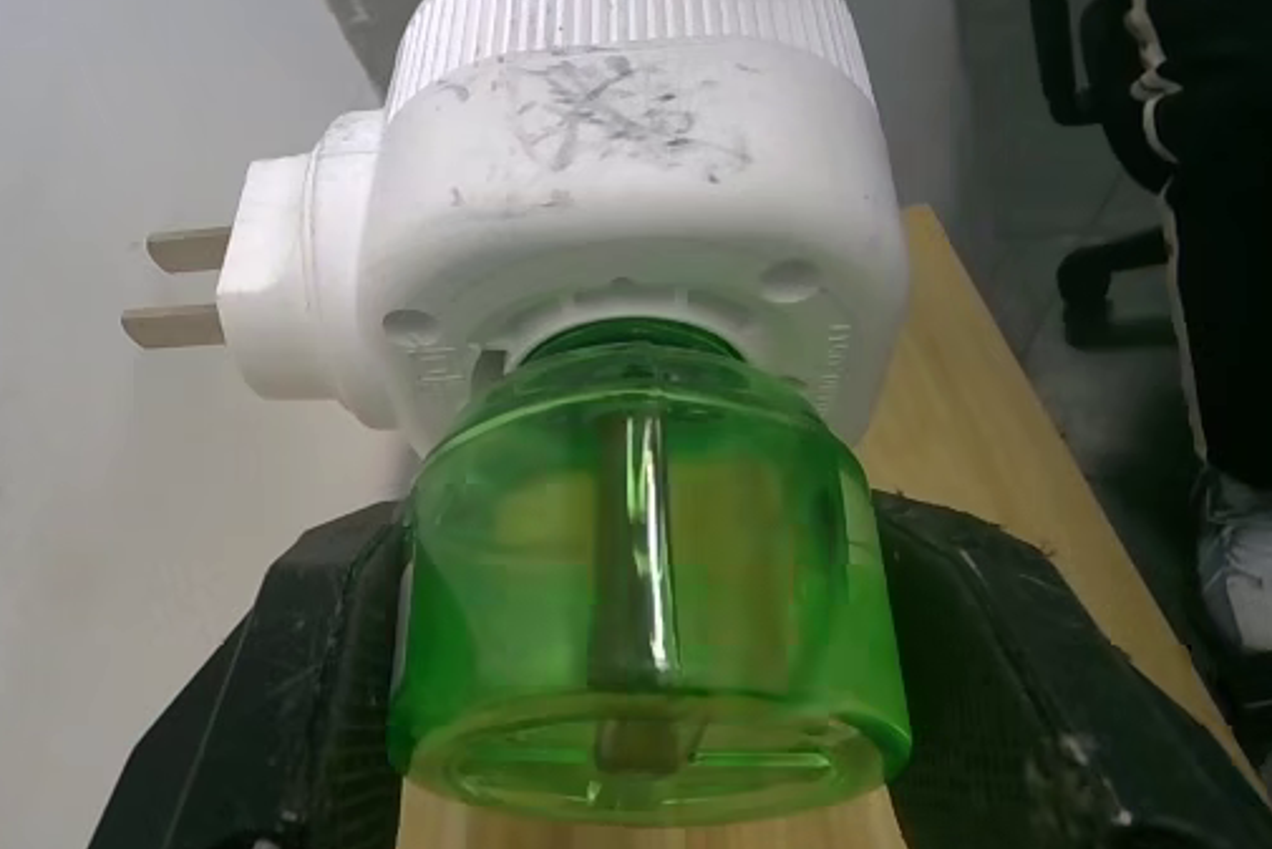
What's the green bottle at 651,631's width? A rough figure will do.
About 4 cm.
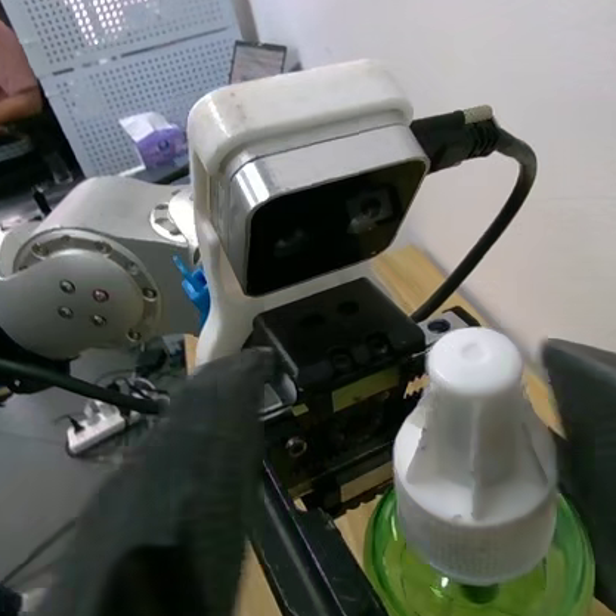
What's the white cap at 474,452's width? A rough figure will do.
About 3 cm.
